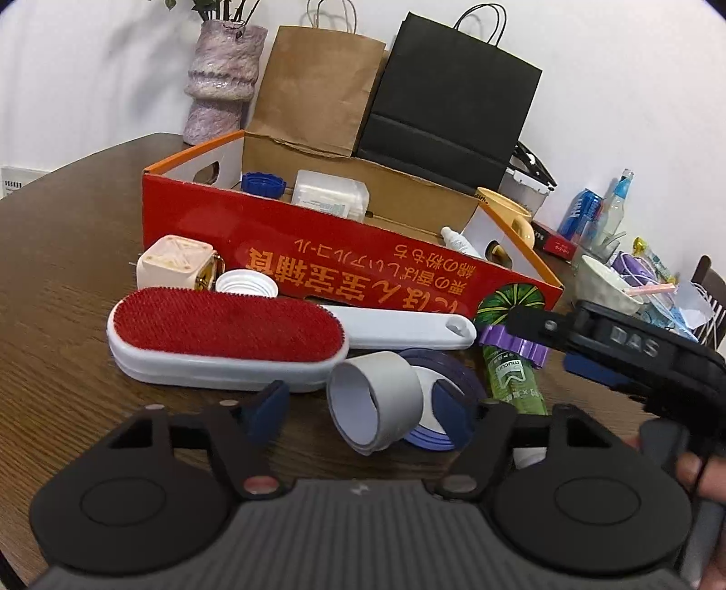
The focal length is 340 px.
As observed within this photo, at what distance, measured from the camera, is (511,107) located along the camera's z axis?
0.461 m

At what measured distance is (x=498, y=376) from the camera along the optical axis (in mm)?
207

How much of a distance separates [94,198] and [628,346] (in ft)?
1.499

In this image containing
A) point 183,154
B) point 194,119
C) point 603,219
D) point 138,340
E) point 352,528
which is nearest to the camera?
point 352,528

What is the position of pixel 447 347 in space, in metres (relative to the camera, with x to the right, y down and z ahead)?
(0.059, 0.031, 0.225)

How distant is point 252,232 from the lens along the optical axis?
205 millimetres

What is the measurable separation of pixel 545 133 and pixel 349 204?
51.8 cm

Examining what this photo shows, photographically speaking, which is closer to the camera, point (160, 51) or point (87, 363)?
point (87, 363)

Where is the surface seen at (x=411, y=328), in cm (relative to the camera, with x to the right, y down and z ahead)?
(3.2, 1.7, 21.7)

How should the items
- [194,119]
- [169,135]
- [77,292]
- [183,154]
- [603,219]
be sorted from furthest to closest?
[603,219]
[169,135]
[194,119]
[183,154]
[77,292]

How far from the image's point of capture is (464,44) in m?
0.413

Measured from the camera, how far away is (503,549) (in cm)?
4.0

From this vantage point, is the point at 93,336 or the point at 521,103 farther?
the point at 521,103

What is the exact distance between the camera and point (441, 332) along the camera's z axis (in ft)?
0.734

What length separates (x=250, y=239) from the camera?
208 mm

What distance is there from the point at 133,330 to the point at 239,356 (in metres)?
0.056

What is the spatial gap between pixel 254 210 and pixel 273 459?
14.3 centimetres

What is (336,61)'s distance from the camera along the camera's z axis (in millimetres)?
476

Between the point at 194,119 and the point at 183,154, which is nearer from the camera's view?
the point at 183,154

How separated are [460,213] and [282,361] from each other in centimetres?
35.5

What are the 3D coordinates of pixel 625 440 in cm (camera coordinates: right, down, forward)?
(23.5, 12.2, 21.4)

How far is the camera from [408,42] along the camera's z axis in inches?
16.59

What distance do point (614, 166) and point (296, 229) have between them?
791 millimetres
